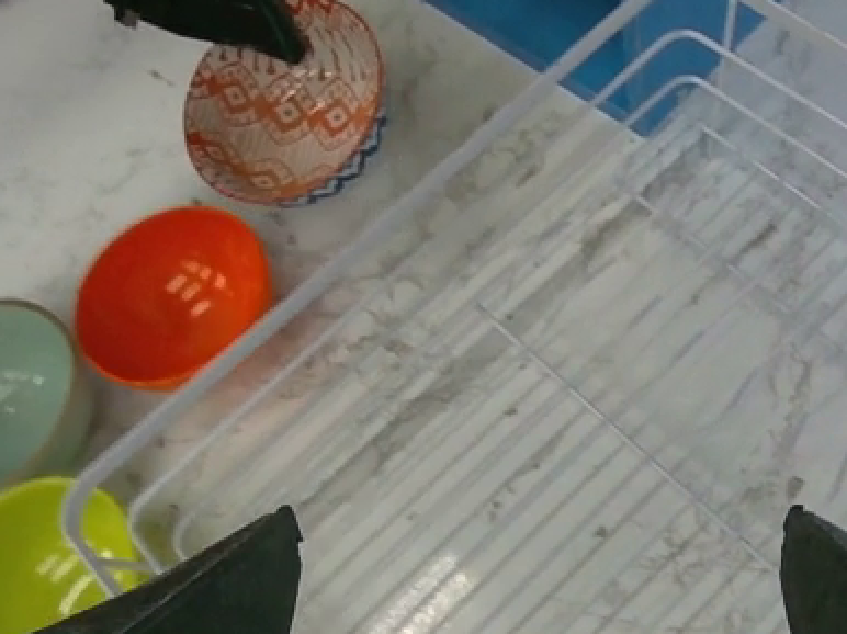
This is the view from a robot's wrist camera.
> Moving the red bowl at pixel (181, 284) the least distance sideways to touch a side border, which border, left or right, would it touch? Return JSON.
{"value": "left"}
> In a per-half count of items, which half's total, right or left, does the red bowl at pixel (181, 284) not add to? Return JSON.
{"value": "right"}
